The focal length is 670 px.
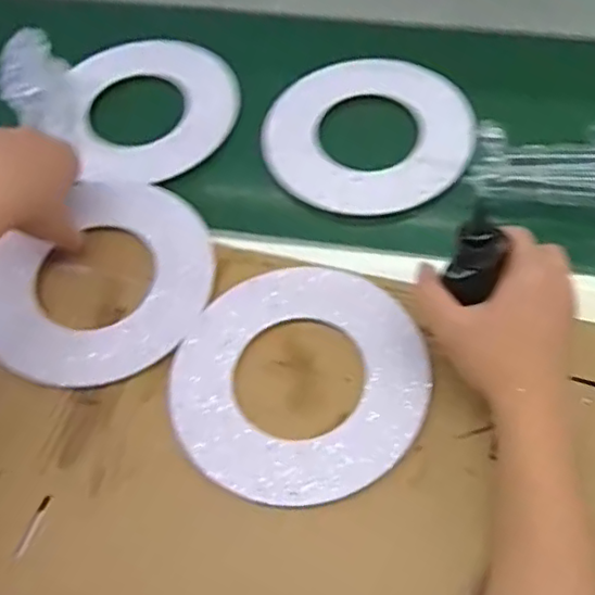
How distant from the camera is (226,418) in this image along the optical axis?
0.504 meters

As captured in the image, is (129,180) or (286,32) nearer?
(129,180)

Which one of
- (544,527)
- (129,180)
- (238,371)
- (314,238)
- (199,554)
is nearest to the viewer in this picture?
(544,527)

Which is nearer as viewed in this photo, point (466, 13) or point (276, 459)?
point (276, 459)

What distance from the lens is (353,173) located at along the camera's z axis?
0.632 m

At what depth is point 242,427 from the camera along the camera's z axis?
500 mm

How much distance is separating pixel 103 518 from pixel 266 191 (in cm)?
31.1

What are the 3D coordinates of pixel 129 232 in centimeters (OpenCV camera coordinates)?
(-14.3, -5.4, 60.0)

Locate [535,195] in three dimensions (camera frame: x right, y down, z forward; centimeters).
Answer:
(20.5, -8.6, 57.0)

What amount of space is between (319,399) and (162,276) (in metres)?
0.174

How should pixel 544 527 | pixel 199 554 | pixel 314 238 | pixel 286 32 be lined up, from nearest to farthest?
pixel 544 527 → pixel 199 554 → pixel 314 238 → pixel 286 32

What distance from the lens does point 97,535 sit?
18.86 inches

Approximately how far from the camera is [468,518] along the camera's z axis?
46.2 centimetres

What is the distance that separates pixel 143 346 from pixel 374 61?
388 millimetres

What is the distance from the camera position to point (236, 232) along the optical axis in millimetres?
597

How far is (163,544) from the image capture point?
0.470 metres

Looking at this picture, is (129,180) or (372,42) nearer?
(129,180)

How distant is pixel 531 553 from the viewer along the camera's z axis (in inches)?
15.05

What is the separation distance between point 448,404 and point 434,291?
0.321ft

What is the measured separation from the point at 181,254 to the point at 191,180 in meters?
0.099

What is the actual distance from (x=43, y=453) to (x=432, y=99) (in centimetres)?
48.0

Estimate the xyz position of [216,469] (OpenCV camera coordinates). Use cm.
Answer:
(-5.8, 12.5, 48.4)

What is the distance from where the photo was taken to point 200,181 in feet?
2.117
